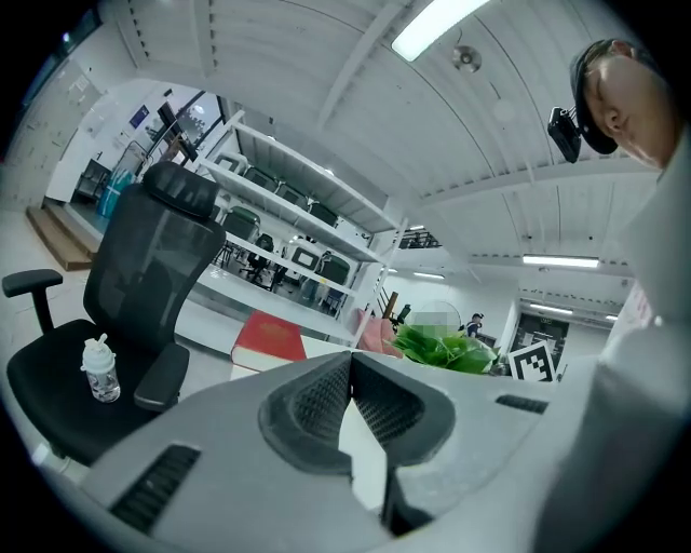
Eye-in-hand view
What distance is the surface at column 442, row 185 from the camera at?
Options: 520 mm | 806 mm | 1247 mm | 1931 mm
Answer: 1931 mm
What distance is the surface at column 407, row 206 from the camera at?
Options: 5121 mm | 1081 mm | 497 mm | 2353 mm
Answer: 2353 mm
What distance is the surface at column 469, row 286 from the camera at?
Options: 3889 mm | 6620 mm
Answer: 3889 mm
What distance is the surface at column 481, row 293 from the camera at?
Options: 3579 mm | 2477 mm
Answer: 3579 mm
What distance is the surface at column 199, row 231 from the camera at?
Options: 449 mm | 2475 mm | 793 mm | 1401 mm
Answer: 449 mm
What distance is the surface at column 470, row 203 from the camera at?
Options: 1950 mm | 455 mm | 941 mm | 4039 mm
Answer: 1950 mm
